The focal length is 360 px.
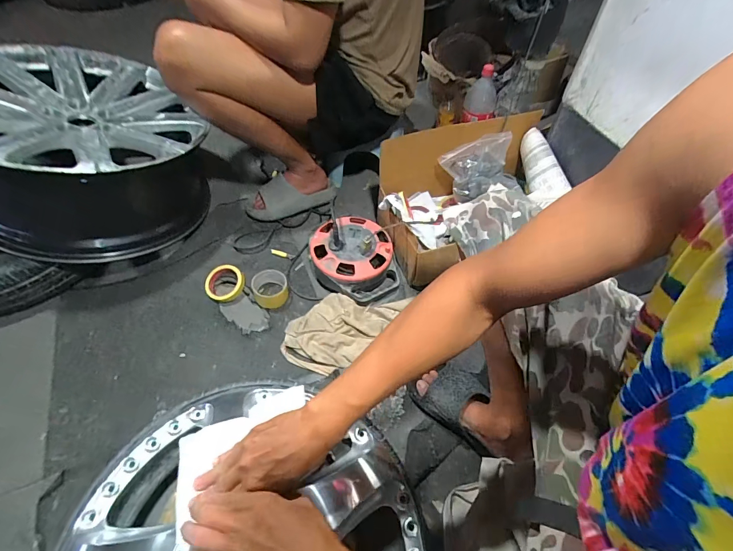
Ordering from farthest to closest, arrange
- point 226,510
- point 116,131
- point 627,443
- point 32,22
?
1. point 32,22
2. point 116,131
3. point 226,510
4. point 627,443

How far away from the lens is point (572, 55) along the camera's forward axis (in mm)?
1153

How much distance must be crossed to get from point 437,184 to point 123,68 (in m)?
0.93

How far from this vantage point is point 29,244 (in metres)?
0.80

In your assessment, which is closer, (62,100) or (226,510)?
(226,510)

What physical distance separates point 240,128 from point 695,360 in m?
0.90

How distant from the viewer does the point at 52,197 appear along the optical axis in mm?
774

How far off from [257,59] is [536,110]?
0.68 m

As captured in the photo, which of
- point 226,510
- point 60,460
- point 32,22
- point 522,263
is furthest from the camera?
point 32,22

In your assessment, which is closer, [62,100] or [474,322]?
[474,322]

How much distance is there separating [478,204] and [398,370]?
0.882ft

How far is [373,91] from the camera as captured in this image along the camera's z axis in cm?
83.1

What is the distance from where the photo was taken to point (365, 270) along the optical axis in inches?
33.77

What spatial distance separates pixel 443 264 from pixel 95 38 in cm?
130.5

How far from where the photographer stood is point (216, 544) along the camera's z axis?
346mm

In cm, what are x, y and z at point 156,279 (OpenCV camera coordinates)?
(-56.4, 1.0, 96.7)

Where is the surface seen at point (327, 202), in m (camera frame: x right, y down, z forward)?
(-0.116, -0.218, 1.079)

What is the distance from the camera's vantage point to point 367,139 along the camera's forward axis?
0.98 meters

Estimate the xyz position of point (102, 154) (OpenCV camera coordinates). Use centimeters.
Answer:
(-54.8, -25.1, 74.6)

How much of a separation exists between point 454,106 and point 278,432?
1099 millimetres

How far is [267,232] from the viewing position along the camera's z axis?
3.424 feet

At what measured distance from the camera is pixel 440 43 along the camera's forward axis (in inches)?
47.99

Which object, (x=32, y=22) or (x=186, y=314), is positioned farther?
(x=32, y=22)
